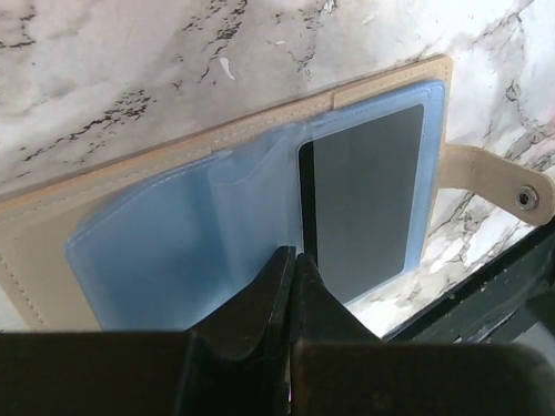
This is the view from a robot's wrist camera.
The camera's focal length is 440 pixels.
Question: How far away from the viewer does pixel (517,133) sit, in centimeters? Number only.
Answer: 21.7

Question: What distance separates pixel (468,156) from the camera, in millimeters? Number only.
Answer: 183

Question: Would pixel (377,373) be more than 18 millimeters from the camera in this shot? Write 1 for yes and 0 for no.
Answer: 1

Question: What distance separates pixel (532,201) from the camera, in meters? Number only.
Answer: 0.162

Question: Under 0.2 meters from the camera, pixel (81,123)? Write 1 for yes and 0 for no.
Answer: 1

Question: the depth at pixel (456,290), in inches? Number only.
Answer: 11.7

